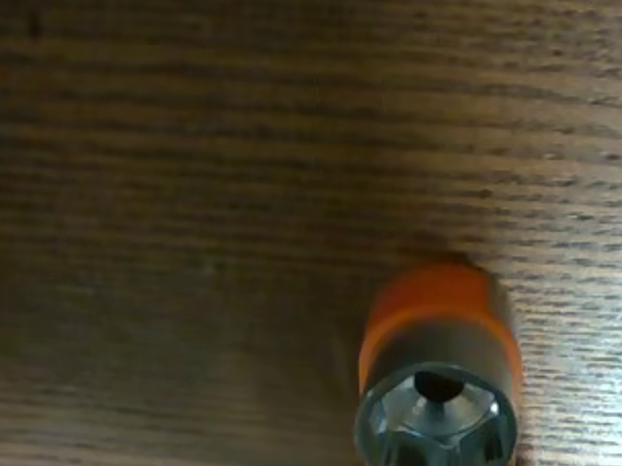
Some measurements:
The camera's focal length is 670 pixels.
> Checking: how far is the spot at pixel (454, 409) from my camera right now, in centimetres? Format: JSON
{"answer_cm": 7.0}
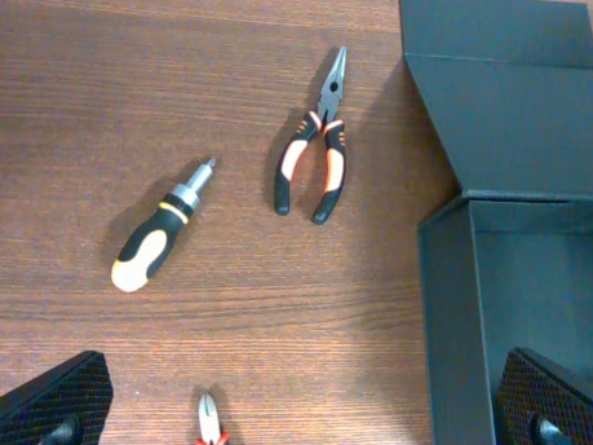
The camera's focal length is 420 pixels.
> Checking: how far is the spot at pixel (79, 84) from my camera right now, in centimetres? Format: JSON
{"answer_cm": 35.3}
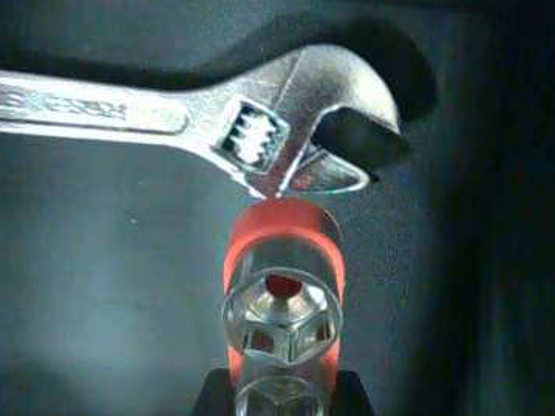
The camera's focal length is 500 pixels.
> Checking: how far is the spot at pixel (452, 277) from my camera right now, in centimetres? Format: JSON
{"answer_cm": 14.7}
